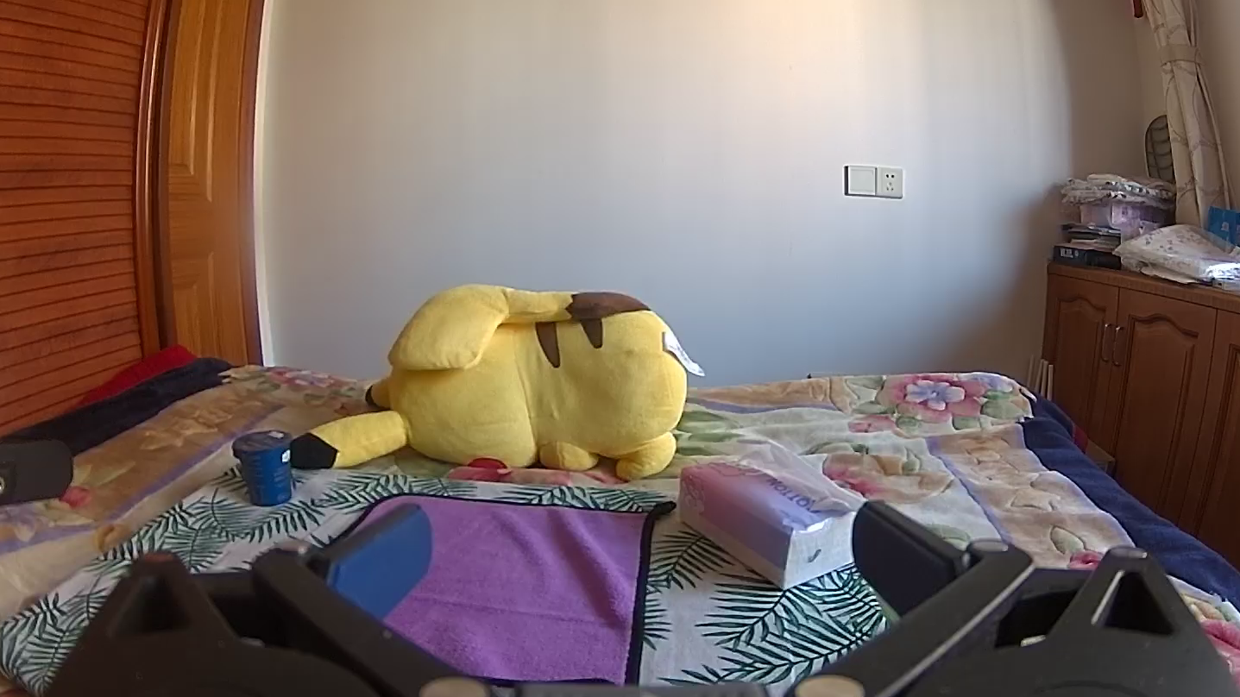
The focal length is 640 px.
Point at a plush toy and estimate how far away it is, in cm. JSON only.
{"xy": [538, 387], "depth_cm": 76.2}
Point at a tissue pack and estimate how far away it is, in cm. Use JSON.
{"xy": [770, 525], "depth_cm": 48.0}
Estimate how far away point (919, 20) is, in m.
1.539
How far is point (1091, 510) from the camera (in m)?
0.584
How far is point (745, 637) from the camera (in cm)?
41.1
